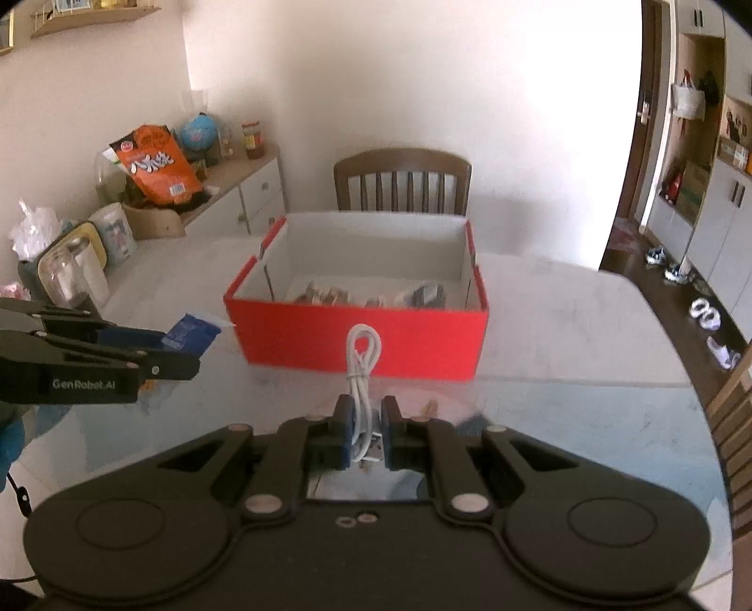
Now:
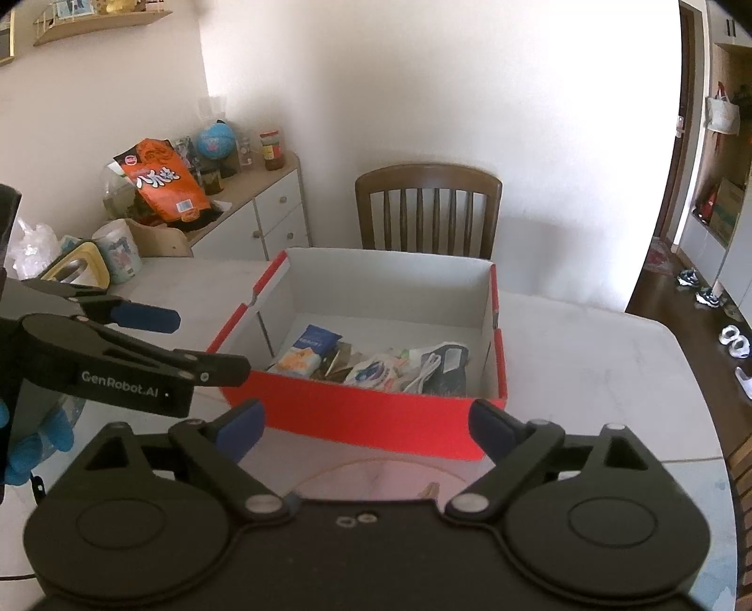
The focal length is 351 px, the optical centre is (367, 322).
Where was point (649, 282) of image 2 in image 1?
[618, 262]
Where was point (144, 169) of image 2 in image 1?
[140, 154]
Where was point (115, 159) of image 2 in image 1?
[111, 145]
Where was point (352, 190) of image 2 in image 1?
[330, 175]
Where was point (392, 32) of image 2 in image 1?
[368, 27]
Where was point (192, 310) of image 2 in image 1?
[192, 279]
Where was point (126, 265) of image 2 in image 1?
[122, 246]
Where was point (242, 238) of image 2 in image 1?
[230, 221]
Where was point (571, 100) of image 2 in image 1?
[535, 87]
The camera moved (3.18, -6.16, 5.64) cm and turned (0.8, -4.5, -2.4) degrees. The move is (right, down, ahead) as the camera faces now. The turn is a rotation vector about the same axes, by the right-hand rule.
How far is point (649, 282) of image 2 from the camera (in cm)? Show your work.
In image 1: (618, 262)
Lens distortion: too large to triangulate
Depth ≈ 182.3 cm
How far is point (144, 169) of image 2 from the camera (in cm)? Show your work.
In image 1: (140, 154)
Lens distortion: too large to triangulate
Depth ≈ 60.2 cm
